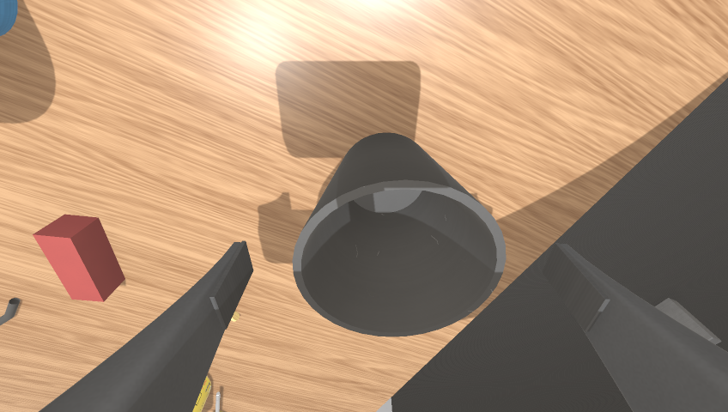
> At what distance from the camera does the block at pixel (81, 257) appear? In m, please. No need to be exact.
0.17 m
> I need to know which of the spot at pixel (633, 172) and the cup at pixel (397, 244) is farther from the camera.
The spot at pixel (633, 172)
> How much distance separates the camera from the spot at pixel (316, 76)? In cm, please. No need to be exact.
14 cm
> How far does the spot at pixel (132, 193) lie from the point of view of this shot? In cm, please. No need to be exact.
17 cm
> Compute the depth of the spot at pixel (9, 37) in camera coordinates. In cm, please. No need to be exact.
13 cm
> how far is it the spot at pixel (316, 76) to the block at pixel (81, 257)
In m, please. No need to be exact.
0.18 m
